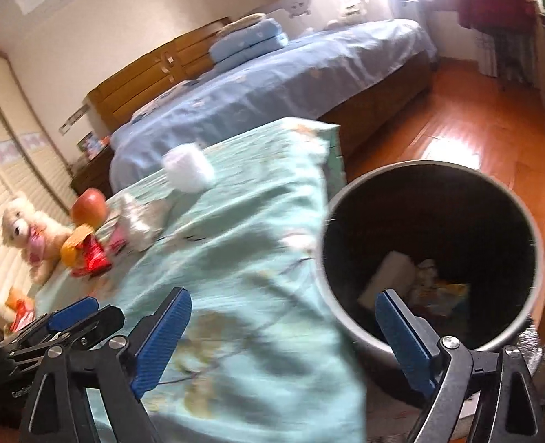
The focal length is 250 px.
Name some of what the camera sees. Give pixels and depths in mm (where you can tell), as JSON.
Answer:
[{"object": "plush dog", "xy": [27, 230]}, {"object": "blue bed", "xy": [276, 88], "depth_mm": 664}, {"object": "bin", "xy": [431, 259], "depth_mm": 276}]

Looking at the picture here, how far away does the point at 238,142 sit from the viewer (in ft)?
1.289

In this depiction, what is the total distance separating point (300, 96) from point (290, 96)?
0.040m

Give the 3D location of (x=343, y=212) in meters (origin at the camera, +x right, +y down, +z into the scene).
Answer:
(0.068, -0.009, 0.235)

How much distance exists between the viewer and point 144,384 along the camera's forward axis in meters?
0.062

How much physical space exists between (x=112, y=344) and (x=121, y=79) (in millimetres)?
2698

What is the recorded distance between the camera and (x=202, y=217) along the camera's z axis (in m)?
0.266

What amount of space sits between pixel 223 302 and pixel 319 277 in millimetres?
73

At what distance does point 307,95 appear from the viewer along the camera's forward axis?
2.376ft

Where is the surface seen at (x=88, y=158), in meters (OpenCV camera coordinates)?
(-1.696, -0.576, 1.797)

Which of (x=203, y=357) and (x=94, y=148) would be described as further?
(x=94, y=148)

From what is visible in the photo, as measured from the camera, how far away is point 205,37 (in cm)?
214.8

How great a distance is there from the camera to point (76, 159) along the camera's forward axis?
187.2 cm

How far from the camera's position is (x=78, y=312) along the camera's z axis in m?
0.166

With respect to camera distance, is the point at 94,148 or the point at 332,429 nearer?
the point at 332,429

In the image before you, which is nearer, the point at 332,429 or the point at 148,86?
the point at 332,429

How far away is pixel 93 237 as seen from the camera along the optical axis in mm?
298

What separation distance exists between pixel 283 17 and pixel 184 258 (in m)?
2.424
